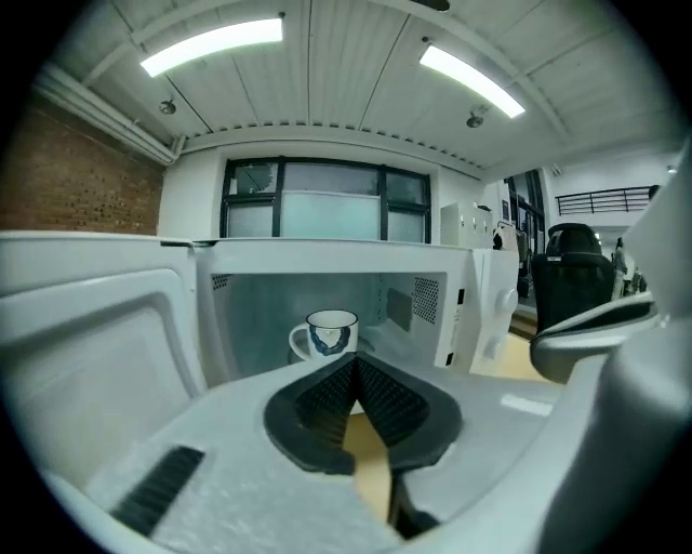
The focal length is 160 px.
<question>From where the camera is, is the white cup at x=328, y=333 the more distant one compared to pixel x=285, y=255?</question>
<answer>Yes.</answer>
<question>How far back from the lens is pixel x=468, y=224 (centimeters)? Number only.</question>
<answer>205.5</answer>
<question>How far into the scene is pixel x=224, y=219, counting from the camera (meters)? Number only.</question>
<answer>2.024</answer>
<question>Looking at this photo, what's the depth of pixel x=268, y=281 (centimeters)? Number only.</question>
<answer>37.7</answer>
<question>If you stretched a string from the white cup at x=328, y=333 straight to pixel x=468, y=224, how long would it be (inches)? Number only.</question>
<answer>107.3</answer>
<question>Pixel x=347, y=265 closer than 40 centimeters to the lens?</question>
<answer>Yes.</answer>
